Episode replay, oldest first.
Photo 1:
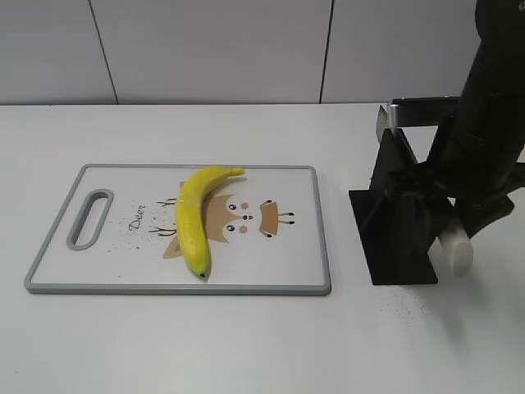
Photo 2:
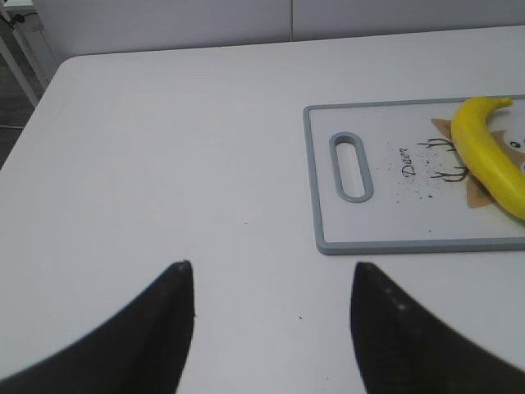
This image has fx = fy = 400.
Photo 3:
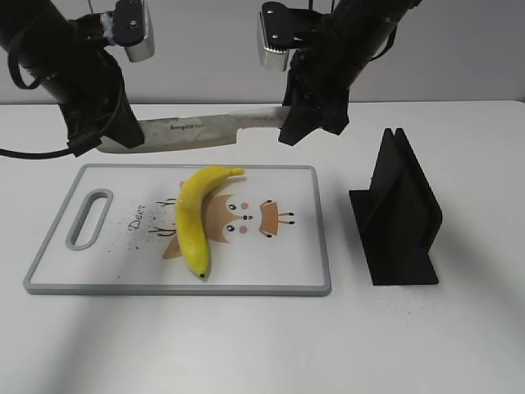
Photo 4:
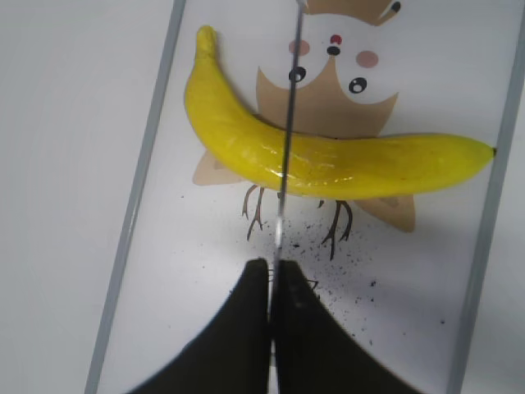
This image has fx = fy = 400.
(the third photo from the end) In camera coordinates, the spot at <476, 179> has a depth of 446 mm.
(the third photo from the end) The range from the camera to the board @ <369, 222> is 418 mm.
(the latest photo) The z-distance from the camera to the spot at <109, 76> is 274 mm.
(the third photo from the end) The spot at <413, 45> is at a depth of 642 mm.
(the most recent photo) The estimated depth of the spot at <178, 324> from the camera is 259 mm.
